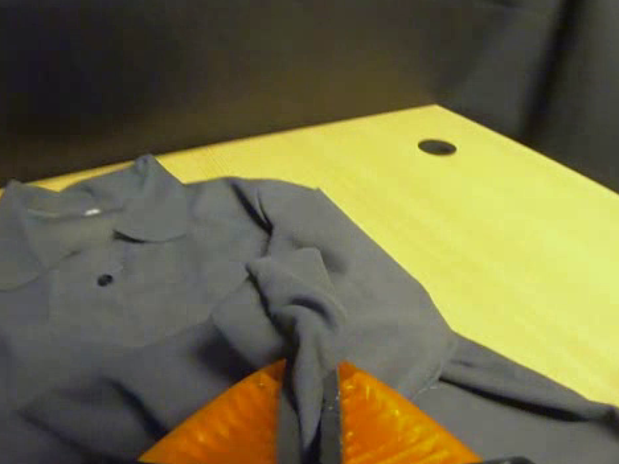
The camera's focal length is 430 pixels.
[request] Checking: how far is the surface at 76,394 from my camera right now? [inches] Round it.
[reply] About 8 in from the camera.
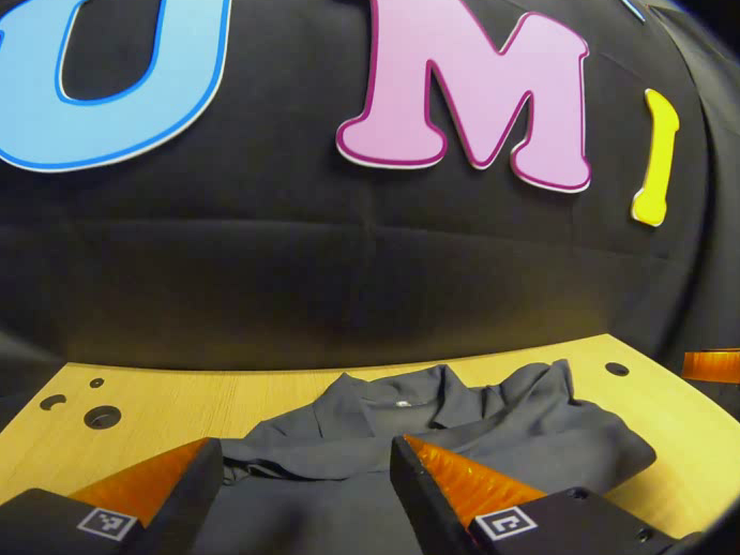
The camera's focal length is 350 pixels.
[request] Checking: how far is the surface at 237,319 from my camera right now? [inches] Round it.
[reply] About 15 in from the camera.
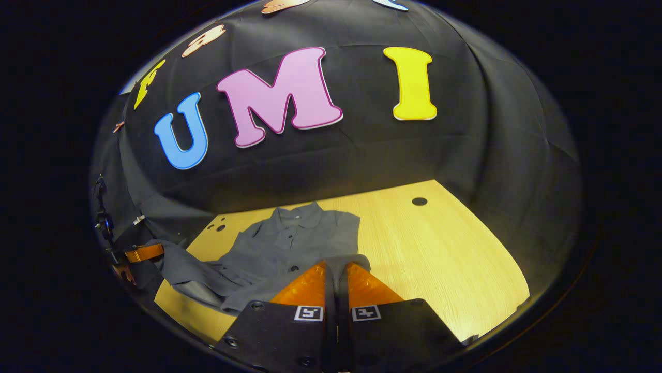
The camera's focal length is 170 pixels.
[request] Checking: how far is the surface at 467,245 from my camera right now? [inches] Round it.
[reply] About 11 in from the camera.
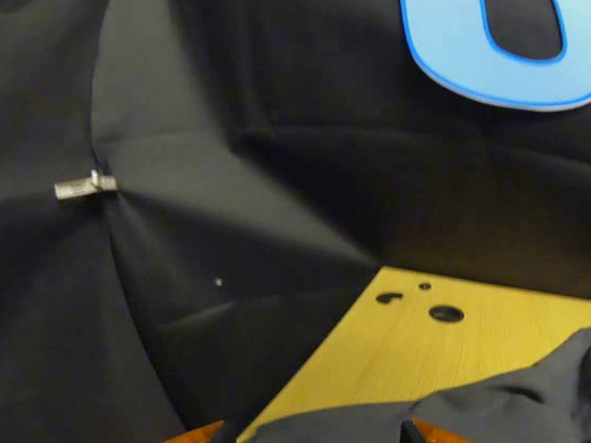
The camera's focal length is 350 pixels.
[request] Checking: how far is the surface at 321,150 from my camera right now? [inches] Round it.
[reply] About 21 in from the camera.
